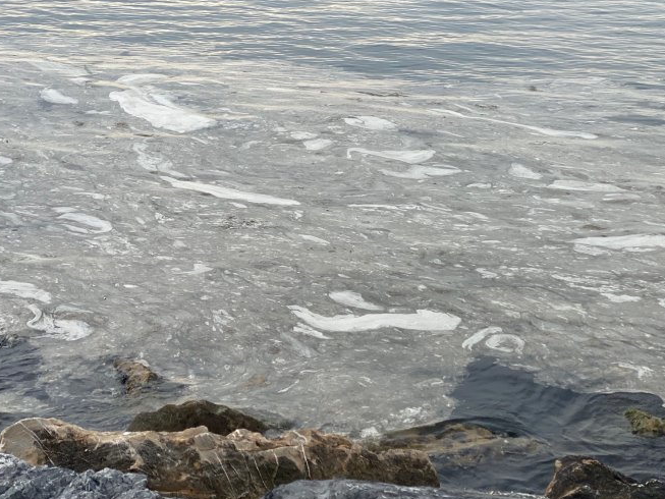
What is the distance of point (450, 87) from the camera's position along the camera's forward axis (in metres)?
12.0

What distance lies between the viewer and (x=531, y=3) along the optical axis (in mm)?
20010

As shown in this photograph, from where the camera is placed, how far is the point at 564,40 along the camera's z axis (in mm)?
15773

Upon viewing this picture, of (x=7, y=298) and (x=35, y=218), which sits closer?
(x=7, y=298)

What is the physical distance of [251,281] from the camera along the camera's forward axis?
6.03 m

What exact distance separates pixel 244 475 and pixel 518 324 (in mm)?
2488

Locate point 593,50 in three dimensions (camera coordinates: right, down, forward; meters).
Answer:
(4.12, -3.15, 14.87)

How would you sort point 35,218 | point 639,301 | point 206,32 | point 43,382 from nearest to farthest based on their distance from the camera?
1. point 43,382
2. point 639,301
3. point 35,218
4. point 206,32

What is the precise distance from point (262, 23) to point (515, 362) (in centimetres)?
1269

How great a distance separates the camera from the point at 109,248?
6.55m

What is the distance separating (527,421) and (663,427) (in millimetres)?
636

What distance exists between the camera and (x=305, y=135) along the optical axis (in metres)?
9.21

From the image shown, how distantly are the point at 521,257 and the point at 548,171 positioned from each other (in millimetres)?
2078

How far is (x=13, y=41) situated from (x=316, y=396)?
1122cm

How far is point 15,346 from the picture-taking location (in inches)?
206

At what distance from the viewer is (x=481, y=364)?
513cm

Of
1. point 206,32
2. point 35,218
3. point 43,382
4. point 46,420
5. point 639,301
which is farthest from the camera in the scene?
point 206,32

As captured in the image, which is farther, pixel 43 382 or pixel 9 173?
pixel 9 173

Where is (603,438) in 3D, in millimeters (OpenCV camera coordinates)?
(1276, 890, 4445)

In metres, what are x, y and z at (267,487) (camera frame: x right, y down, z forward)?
(-0.24, 0.87, 3.47)

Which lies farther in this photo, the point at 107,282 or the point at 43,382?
the point at 107,282

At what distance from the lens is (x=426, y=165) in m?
8.43

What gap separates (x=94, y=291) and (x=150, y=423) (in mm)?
1953
